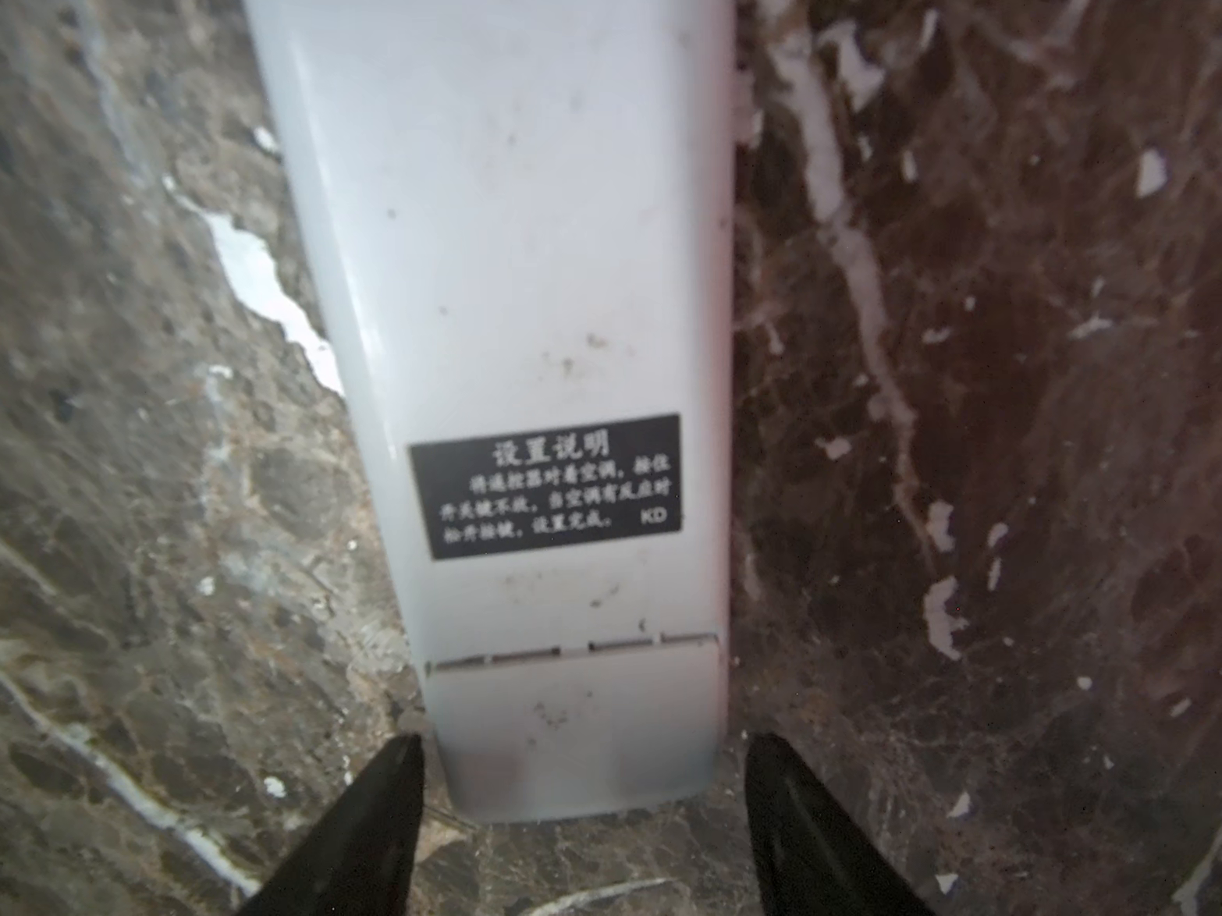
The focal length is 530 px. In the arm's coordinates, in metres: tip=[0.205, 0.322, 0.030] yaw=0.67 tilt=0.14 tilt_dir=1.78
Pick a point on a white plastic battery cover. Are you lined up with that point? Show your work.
White plastic battery cover: pixel (506, 124)
Going straight down, the gripper lands at: (575, 766)
Offset right in the image ~ -0.007 m
Offset up in the image ~ 0.094 m
Image right, in the arm's axes = (cos(yaw), sin(yaw)) = (cos(0.67), sin(0.67)) = (0.784, 0.621)
Image up, in the arm's axes = (-sin(yaw), cos(yaw)) = (-0.621, 0.784)
Move = offset right * image right + offset up * image up = -0.007 * (0.784, 0.621) + 0.094 * (-0.621, 0.784) = (-0.064, 0.069) m
Target = tip + move = (0.205, 0.322) + (-0.064, 0.069) = (0.141, 0.391) m
Distance to move = sqrt((-0.064)**2 + 0.069**2) = 0.094 m
Lined up (within 0.02 m)? 0.094 >= 0.02, so no
